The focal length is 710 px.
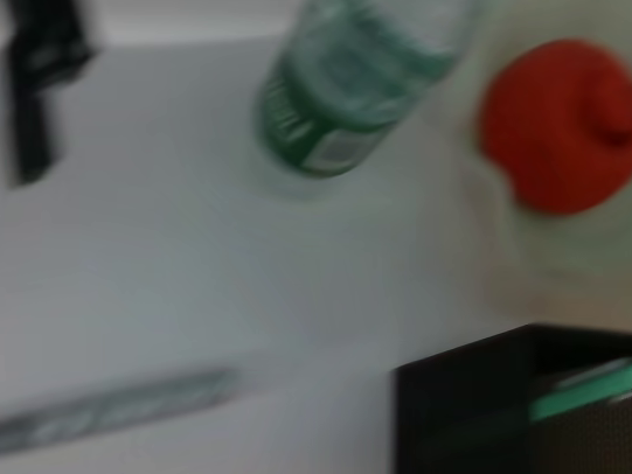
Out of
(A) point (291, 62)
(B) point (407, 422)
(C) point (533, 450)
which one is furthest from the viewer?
(B) point (407, 422)

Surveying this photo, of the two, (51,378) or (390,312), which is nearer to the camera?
(51,378)

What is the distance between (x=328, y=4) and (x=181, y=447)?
0.599 feet

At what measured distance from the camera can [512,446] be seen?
23.8cm

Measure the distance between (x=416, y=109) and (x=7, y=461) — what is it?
25.3 centimetres

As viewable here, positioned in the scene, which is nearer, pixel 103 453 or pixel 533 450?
pixel 533 450

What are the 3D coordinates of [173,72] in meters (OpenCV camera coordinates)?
(-0.068, -0.078, 0.338)

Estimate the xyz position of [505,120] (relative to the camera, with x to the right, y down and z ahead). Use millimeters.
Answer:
(95, -58, 356)

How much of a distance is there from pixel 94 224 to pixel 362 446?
0.153 metres

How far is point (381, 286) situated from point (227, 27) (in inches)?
5.89

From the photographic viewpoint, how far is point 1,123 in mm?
306

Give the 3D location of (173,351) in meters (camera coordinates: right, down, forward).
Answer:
(-0.061, 0.049, 0.301)

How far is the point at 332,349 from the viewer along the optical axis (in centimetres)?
32.5

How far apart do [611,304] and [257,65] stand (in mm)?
224

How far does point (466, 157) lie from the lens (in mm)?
379

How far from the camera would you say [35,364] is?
282 millimetres

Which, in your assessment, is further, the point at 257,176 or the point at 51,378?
the point at 257,176

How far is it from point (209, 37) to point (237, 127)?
4.8 cm

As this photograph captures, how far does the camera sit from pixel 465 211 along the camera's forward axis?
0.369 meters

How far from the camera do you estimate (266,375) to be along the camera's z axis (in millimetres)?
311

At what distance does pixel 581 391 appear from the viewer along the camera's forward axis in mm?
237

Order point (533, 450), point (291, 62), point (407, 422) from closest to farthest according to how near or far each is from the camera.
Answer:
point (533, 450) → point (291, 62) → point (407, 422)

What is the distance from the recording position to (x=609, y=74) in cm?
33.5
